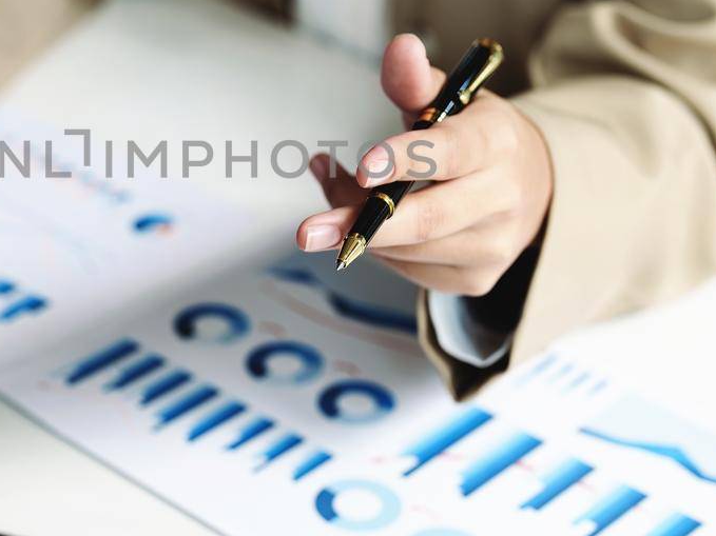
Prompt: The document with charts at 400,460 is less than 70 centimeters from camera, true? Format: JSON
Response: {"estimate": false}

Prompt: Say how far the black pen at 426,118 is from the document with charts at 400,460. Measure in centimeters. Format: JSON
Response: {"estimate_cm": 13.5}

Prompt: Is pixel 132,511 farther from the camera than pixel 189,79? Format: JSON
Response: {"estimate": false}

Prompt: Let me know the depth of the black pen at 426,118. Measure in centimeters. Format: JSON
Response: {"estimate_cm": 84.0}

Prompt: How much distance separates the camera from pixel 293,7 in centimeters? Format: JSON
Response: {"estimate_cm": 121.3}

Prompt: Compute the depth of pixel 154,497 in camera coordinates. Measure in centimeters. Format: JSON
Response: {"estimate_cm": 88.7}

